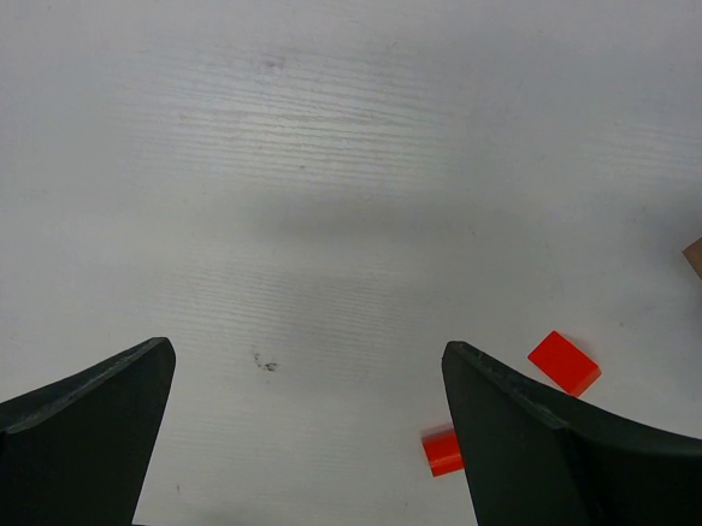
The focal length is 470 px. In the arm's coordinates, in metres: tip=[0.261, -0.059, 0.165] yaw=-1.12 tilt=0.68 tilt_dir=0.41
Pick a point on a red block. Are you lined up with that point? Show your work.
Red block: pixel (559, 358)
Going straight down, the gripper lands at: (310, 273)
Gap right in the picture ~ 0.159 m
Gap up in the picture ~ -0.054 m
Picture right, in the arm's axes = (cos(yaw), sin(yaw)) = (cos(-1.12), sin(-1.12)) = (0.436, -0.900)
Picture up, in the arm's axes = (-sin(yaw), cos(yaw)) = (0.900, 0.436)
Move = gap right * picture right + gap up * picture up = 0.159 * (0.436, -0.900) + (-0.054) * (0.900, 0.436) = (0.021, -0.167) m
Goal = tip + move = (0.261, -0.059) + (0.021, -0.167) = (0.282, -0.226) m
Length of the move = sqrt(0.021**2 + (-0.167)**2) = 0.168 m
Lined up (within 0.02 m)? 0.168 >= 0.02, so no
